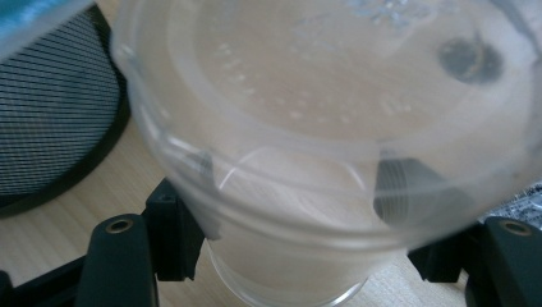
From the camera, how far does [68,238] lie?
0.604 feet

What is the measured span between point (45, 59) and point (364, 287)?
8.66 inches

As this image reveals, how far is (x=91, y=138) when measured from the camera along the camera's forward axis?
0.20 metres

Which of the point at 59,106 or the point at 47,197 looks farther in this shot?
the point at 47,197

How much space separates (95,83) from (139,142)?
0.166 ft

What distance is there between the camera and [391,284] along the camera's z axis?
161mm

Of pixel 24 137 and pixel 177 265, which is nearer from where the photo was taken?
pixel 177 265

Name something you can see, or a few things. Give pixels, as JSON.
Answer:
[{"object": "clear plastic cup", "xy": [320, 128]}]

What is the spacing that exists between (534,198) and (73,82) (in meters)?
0.28

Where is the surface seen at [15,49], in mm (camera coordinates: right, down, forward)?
(-85, -35, 93)

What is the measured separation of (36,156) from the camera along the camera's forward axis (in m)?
0.17

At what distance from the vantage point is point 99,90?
189 millimetres

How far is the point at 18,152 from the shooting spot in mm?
163

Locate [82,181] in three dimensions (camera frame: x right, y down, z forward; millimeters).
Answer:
(-137, 20, 201)

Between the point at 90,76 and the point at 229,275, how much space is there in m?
0.15

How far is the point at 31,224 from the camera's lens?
0.19 metres

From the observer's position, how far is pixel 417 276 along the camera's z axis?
0.16 m

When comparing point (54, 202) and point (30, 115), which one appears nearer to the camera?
point (30, 115)
